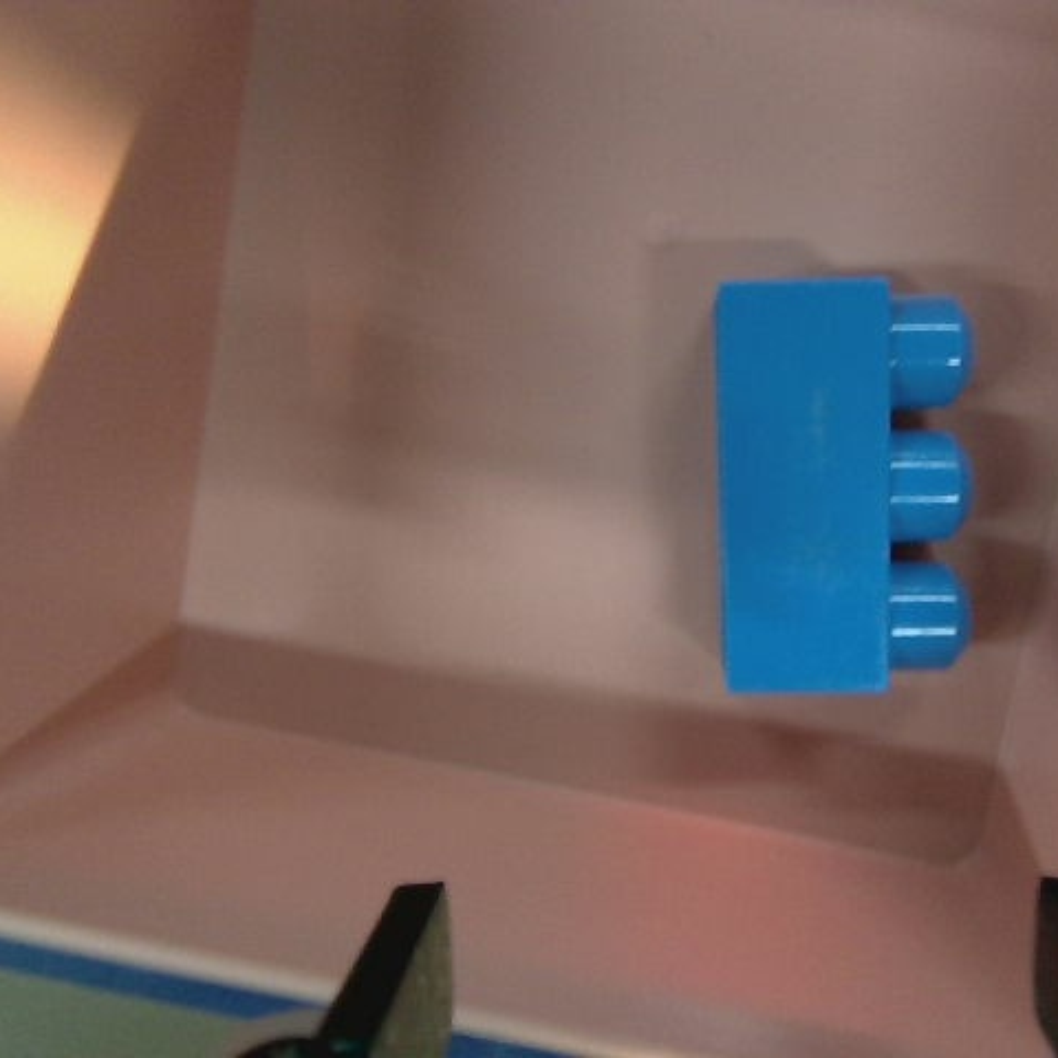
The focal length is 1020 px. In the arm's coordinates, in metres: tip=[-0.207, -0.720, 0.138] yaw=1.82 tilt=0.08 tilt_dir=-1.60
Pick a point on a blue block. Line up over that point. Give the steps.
Blue block: at (823, 490)
Spot straight below the gripper: (747, 699)
Gap right in the picture ≈ 0.017 m
Gap up in the picture ≈ 0.061 m
Picture right, in the arm's axes = (cos(yaw), sin(yaw)) = (cos(1.82), sin(1.82)) = (-0.247, 0.969)
Picture up, in the arm's axes = (-sin(yaw), cos(yaw)) = (-0.969, -0.247)
Move = gap right * picture right + gap up * picture up = 0.017 * (-0.247, 0.969) + 0.061 * (-0.969, -0.247) = (-0.063, 0.001) m
New position = tip + move = (-0.207, -0.720) + (-0.063, 0.001) = (-0.270, -0.719) m
Length of the move = sqrt((-0.063)^2 + 0.001^2) = 0.063 m
Lined up before moving (within 0.02 m)? 0.063 >= 0.02, so no
